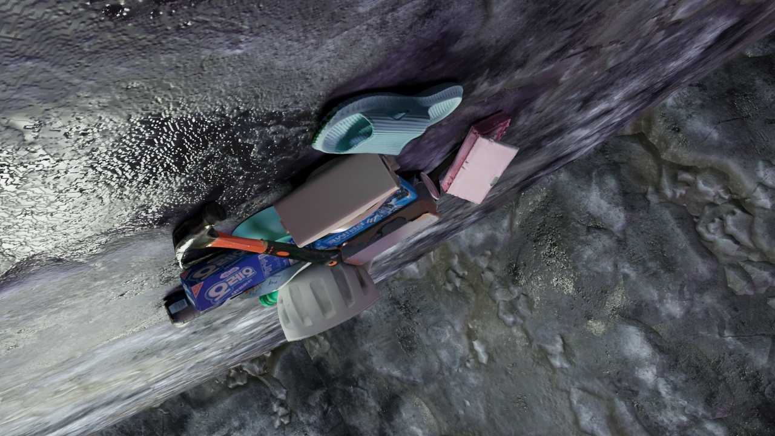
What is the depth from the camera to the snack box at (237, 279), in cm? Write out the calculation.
Edges: (195, 309), (293, 260)
Real span across the view ≈ 19.1 cm
Apparent span = √((293 − 195)² + (309 − 260)²) = 110 px
Focal length ≈ 560 px
Depth = focal length × real span / apparent span = 560 × 19.1 / 110 = 97.2 cm
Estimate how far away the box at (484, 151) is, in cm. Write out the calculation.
Edges: (507, 115), (460, 198)
Real span across the view ≈ 20.2 cm
Apparent span = √((507 − 460)² + (198 − 115)²) = 95 px
Depth = focal length × real span / apparent span = 560 × 20.2 / 95 = 119.1 cm
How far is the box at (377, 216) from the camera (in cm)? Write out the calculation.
Edges: (323, 248), (411, 183)
Real span across the view ≈ 22.3 cm
Apparent span = √((411 − 323)² + (248 − 183)²) = 109 px
Depth = focal length × real span / apparent span = 560 × 22.3 / 109 = 114.6 cm
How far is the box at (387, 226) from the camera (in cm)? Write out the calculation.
Edges: (343, 261), (433, 186)
Real span across the view ≈ 24.3 cm
Apparent span = √((433 − 343)² + (261 − 186)²) = 117 px
Depth = focal length × real span / apparent span = 560 × 24.3 / 117 = 116.3 cm
